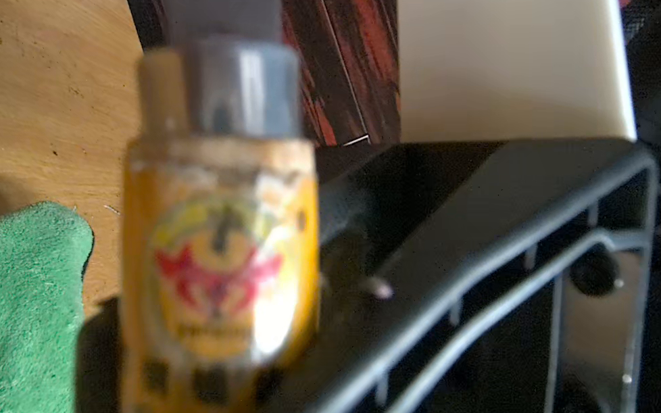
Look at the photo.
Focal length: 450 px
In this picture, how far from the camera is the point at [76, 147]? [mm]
The range from the camera to the point at [76, 147] is 393 mm.

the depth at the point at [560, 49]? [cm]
The distance between the lens and the point at [560, 49] is 9.9 cm.

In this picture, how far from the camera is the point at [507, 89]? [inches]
Seen from the camera, the point at [507, 89] lies at a depth of 4.1 in.

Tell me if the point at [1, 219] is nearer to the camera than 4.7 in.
no

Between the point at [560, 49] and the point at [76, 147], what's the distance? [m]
distance from the point at [560, 49] to the point at [76, 147] is roughly 0.408 m

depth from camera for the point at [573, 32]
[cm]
The point at [573, 32] has a depth from the camera of 9.7 cm.

